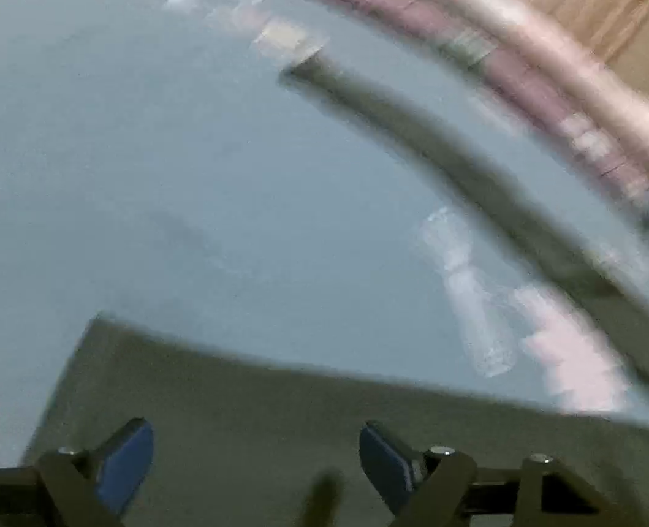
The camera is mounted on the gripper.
Estimate depth: point column 296, row 258.
A: 9.7 in
B: 5.0 in
C: 2.6 in
D: 1.4 in
A: 9.7 in
Estimate depth: point column 616, row 188.
A: 142.4 in
B: 71.5 in
C: 36.0 in
D: 283.3 in
C: 36.0 in
Estimate depth: point column 293, row 149.
A: 22.4 in
B: 12.8 in
B: 12.8 in
Estimate depth: point column 194, row 224.
A: 21.7 in
B: 14.0 in
C: 5.8 in
D: 9.0 in
D: 9.0 in
Estimate depth: point column 483, row 98.
A: 69.8 in
B: 33.2 in
C: 15.7 in
B: 33.2 in
Estimate depth: point column 278, row 116.
A: 13.8 in
B: 9.1 in
A: 13.8 in
